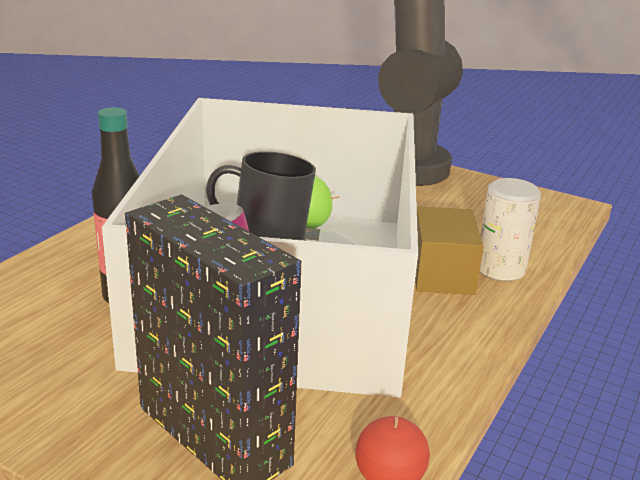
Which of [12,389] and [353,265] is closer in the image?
[353,265]

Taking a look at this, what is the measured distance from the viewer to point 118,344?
809mm

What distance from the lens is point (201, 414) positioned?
684 mm

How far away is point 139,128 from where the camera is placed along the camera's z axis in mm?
3384

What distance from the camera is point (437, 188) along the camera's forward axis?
127.7cm

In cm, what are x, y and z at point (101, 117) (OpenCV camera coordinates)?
(-23.4, -13.1, 84.0)

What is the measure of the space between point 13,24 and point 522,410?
3578 mm

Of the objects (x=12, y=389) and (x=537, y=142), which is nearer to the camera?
(x=12, y=389)

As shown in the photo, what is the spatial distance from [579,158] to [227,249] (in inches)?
116.00

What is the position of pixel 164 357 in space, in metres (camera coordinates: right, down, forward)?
(-0.139, 0.105, 0.702)

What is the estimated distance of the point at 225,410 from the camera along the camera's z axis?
2.136 feet

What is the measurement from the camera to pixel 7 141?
10.452ft

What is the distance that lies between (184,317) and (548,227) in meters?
0.69

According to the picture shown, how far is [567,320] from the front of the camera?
2.20 m

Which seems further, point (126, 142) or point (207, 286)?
point (126, 142)

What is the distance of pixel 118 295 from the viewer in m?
0.78

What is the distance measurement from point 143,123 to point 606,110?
2251mm
